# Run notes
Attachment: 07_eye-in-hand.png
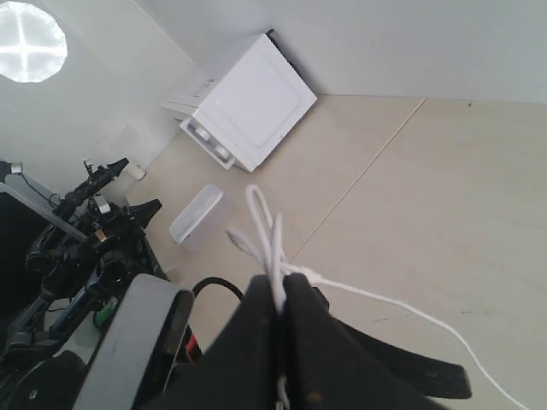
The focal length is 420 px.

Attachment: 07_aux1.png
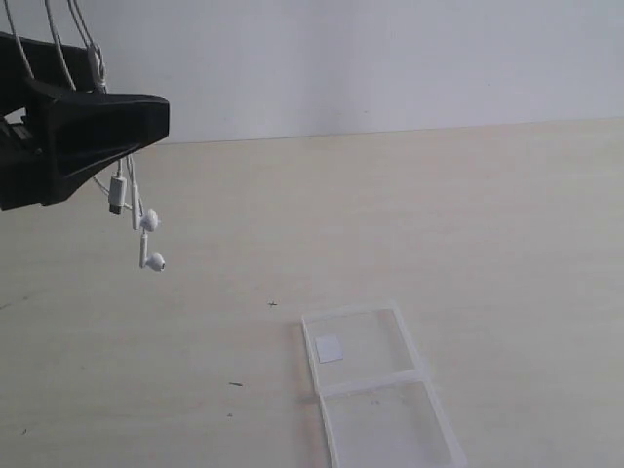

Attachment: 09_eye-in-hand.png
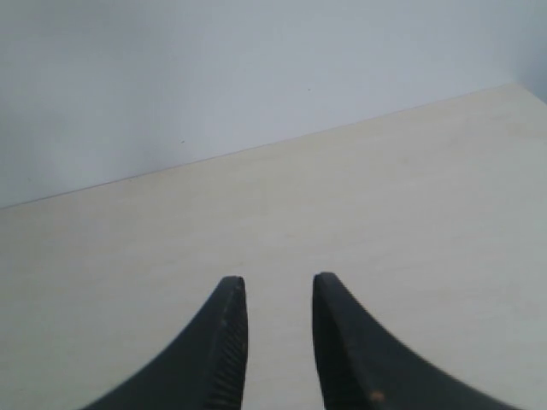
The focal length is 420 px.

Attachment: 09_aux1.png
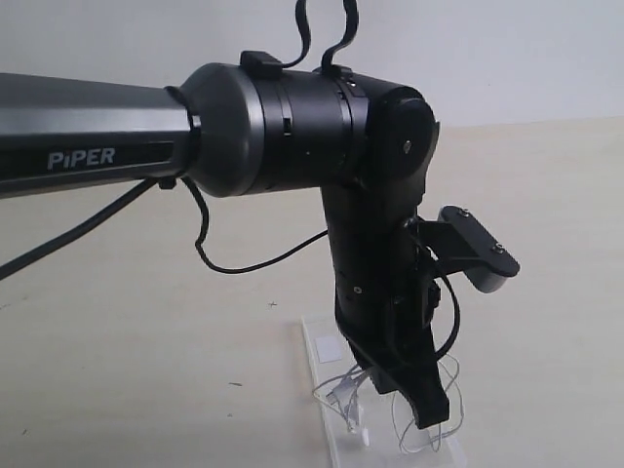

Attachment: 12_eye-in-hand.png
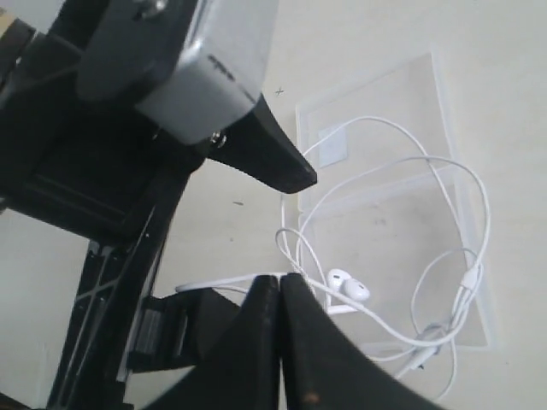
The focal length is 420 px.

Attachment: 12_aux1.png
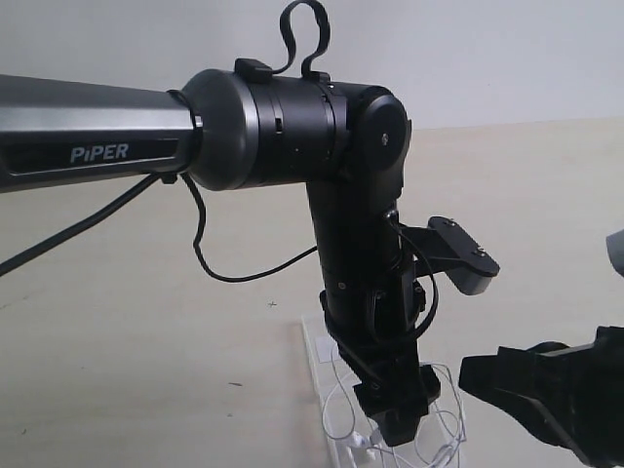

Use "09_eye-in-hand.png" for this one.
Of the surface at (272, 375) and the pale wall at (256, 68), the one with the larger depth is the pale wall at (256, 68).
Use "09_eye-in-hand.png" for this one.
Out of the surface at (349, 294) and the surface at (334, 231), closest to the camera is the surface at (349, 294).
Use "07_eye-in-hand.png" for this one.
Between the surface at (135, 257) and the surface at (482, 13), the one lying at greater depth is the surface at (135, 257).
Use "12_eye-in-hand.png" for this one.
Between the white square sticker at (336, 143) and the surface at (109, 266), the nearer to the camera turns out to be the surface at (109, 266).
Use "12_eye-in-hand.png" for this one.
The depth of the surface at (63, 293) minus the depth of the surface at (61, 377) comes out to 43.0 centimeters.
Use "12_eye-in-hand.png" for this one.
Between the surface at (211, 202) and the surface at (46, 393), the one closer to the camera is the surface at (211, 202).
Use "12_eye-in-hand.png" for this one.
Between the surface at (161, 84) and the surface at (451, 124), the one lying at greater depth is the surface at (451, 124).
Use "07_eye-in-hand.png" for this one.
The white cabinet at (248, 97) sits 116.0 centimeters from the camera.
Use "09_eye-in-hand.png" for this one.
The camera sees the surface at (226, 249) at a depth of 53.8 centimeters.
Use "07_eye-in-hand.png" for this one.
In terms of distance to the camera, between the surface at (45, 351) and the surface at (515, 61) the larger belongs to the surface at (45, 351).
